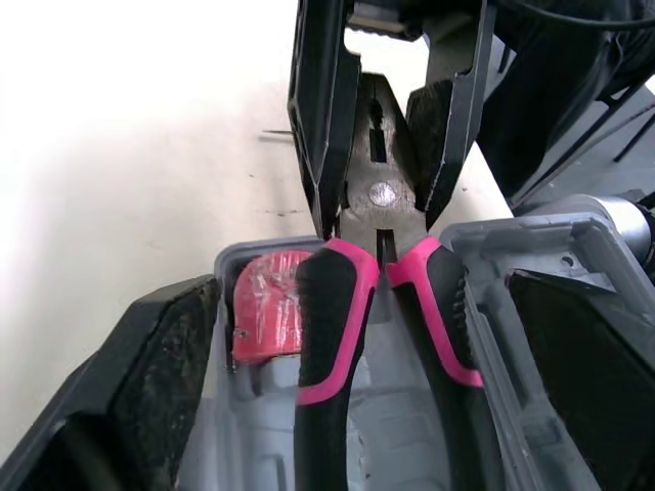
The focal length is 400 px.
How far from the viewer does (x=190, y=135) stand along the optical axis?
298 mm

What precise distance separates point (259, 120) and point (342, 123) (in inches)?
8.78

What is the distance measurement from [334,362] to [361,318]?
0.040ft

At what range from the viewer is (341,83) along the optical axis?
10.3 centimetres

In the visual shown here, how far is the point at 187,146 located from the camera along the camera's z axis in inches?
11.50

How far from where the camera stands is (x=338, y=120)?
0.103 meters

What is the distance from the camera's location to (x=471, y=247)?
0.246m

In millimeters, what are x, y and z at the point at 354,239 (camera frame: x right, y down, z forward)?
(6, -1, 109)

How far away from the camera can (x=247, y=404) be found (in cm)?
19.2

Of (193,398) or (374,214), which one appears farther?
(374,214)

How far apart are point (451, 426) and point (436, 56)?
0.107m

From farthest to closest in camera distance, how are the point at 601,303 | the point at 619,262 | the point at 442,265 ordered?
the point at 619,262 → the point at 442,265 → the point at 601,303

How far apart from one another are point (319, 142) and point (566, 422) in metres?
0.083

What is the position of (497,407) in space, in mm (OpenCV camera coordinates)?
(78, 77, 190)

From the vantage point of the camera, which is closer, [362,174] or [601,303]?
[601,303]

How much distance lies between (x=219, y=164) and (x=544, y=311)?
0.244m

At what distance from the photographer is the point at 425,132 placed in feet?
0.394

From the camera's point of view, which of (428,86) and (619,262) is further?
(619,262)

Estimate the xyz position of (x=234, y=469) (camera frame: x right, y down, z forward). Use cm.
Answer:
(-4.3, 9.9, 17.7)

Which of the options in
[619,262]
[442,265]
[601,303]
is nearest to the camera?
[601,303]

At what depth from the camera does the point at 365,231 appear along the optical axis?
11.0 centimetres

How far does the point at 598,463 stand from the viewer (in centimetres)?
7.0

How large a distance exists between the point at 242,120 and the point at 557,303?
276 millimetres
